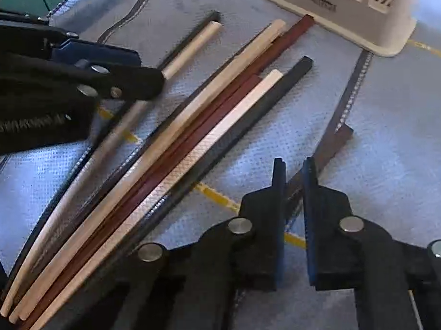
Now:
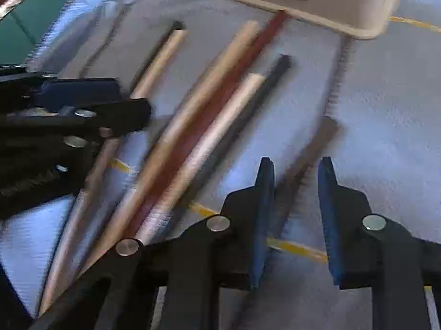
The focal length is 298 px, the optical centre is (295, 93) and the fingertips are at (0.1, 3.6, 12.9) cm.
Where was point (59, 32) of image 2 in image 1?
out of view
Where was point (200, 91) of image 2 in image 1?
[221, 78]
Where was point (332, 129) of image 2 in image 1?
[346, 137]
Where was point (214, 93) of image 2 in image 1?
[234, 82]
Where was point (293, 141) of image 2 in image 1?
[306, 142]
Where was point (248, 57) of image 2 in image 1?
[271, 53]
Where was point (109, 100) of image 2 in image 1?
[125, 63]
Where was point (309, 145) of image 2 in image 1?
[321, 149]
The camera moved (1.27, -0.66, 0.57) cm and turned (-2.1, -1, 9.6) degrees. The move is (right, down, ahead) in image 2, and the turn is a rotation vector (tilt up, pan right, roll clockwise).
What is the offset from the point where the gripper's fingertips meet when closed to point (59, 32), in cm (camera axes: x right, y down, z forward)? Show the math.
Match in image 1: out of view, so can't triangulate
Depth ≈ 19.2 cm
Right of the camera ≈ -20.4 cm
Down from the camera ≈ -5.2 cm
From the fingertips = (right, down, depth) - fingertips = (-20.4, -5.2, 19.2) - (0.1, 3.6, 12.9) = (-20.5, -8.8, 6.3) cm
Between the fingers? no
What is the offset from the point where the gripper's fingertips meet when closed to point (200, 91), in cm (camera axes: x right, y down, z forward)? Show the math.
Match in image 1: (221, 78)
Lens distortion: small
With the camera's turn undone = (221, 78) rotated by (2.1, 1, -9.6) degrees = (224, 79)
Disparity in x = 224 - 200 = 24 px
Pixels from centre = 224 - 295 = -71 px
Depth = (focal length * move right - pixels from centre * move ahead) / disparity = (298 * 1.27 - (-71) * 0.57) / 24 = (378.46 - (-40.47)) / 24 = 418.93 / 24 = 17.5 cm
Right of the camera ≈ -5.7 cm
Down from the camera ≈ -0.1 cm
From the fingertips = (right, down, depth) - fingertips = (-5.7, -0.1, 17.5) - (0.1, 3.6, 12.9) = (-5.8, -3.7, 4.6) cm
Between the fingers? no
